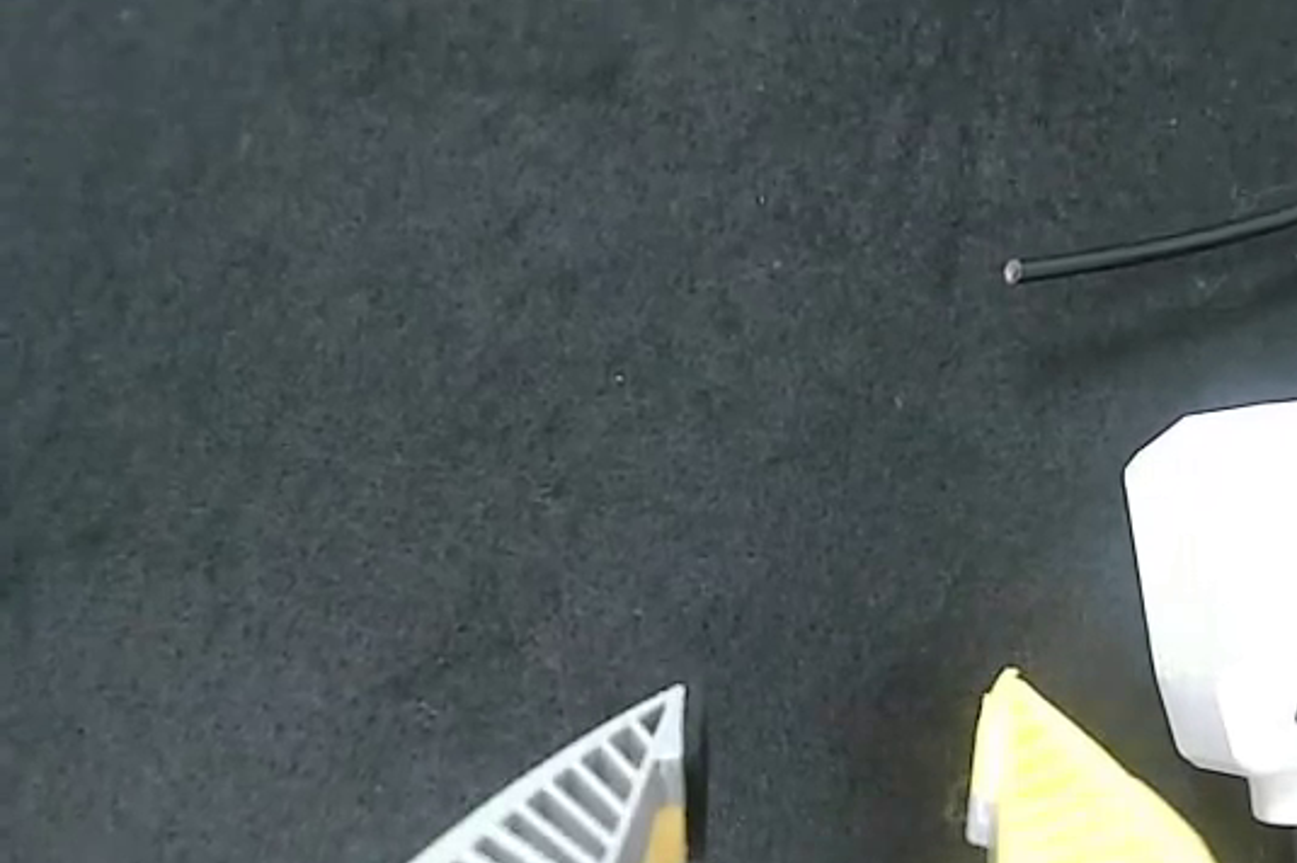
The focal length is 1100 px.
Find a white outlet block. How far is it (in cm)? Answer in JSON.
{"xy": [1247, 587], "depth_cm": 14.4}
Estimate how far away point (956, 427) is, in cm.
17.6
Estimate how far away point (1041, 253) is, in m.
0.180
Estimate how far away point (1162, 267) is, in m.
0.179
